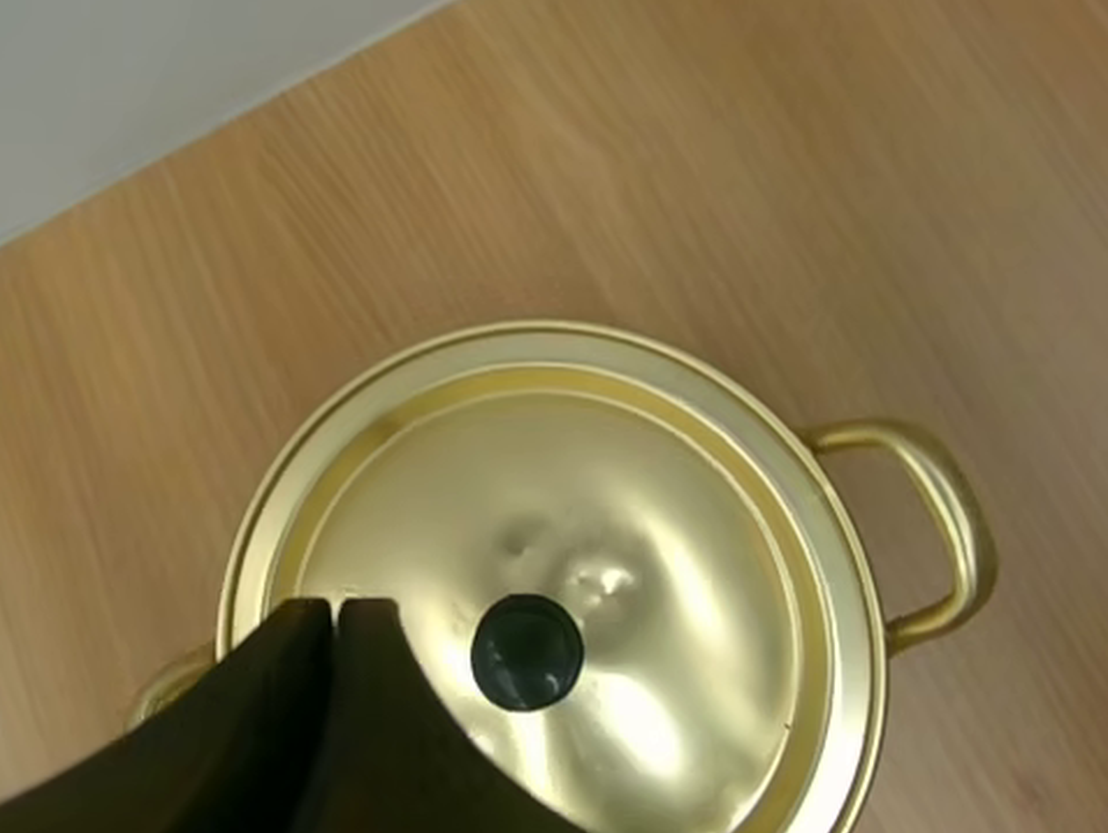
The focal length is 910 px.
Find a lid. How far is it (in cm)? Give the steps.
Position in the image: (622, 567)
Edge pixels: (316, 417), (870, 764)
Size in pixels = sqrt((870 - 316)**2 + (764 - 417)**2) = 654 px
True size ~ 16.3 cm
Depth = focal length * true size / size in pixels = 910 * 16.3 / 654 = 22.7 cm
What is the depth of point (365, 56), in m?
0.344
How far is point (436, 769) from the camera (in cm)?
7.1
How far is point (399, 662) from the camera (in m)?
0.098
